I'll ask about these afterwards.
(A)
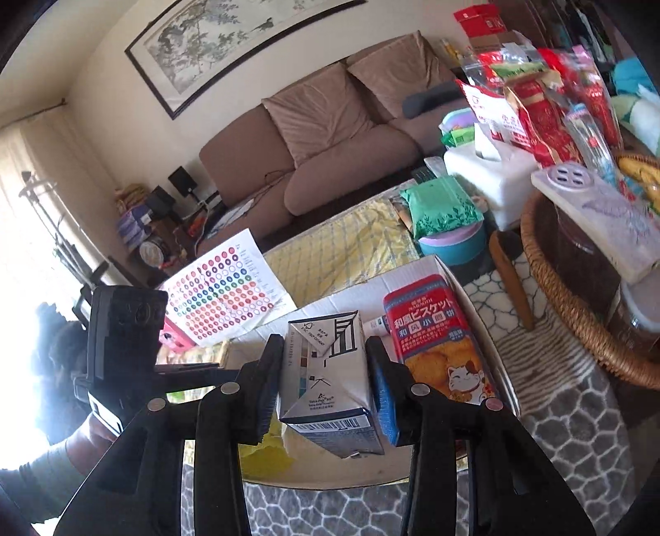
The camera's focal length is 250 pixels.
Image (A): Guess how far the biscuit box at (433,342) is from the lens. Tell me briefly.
Roughly 18.6 cm from the viewpoint.
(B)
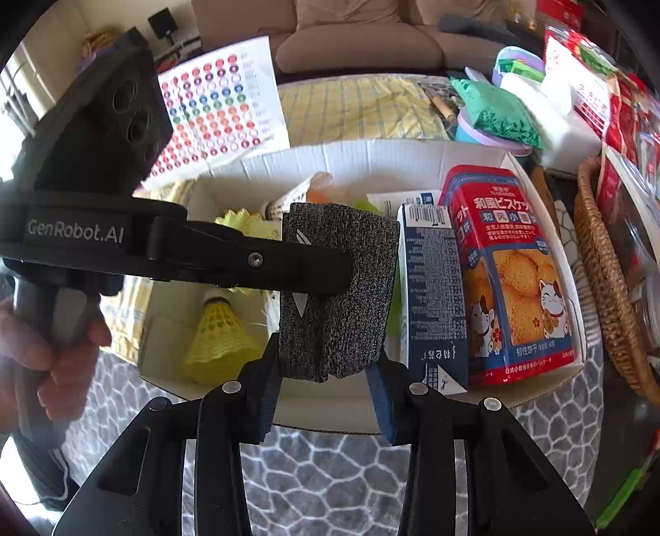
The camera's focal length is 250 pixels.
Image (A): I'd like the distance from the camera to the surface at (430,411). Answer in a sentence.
I'd estimate 6.5 cm.
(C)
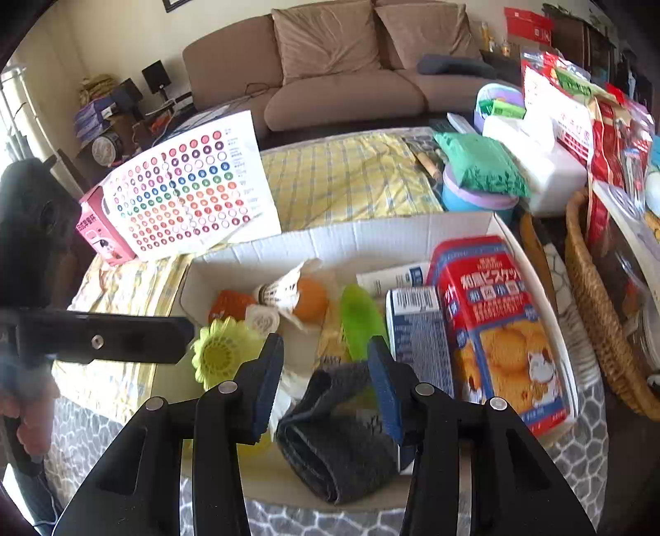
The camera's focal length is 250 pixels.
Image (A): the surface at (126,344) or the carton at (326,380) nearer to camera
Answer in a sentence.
That would be the carton at (326,380).
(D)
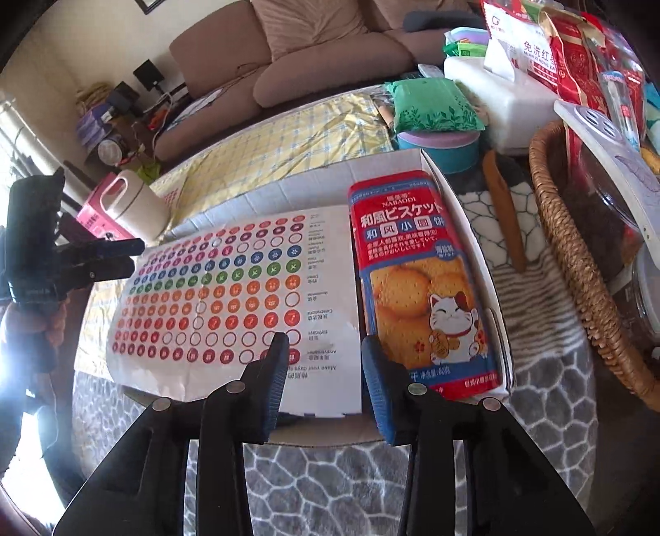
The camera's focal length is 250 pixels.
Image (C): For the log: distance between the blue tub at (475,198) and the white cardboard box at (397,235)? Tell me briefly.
Around 12.6 cm, point to point.
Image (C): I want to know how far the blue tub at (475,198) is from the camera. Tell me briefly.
25.0 cm or so.
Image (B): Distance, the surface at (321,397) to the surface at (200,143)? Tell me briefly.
32.5 cm
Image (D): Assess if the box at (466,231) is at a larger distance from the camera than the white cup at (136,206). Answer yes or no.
No.
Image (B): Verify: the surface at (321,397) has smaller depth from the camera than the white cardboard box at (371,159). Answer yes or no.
Yes.
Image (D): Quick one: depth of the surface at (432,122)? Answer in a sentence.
It's about 21.3 cm away.
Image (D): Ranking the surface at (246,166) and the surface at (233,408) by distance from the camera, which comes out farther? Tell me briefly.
The surface at (246,166), by depth.
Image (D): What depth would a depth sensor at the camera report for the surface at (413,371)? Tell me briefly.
About 11.2 cm from the camera.
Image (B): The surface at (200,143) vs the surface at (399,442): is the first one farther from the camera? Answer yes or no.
Yes.
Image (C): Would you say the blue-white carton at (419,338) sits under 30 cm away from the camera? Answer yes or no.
Yes.
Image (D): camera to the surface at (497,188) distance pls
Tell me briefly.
Around 20.3 cm.
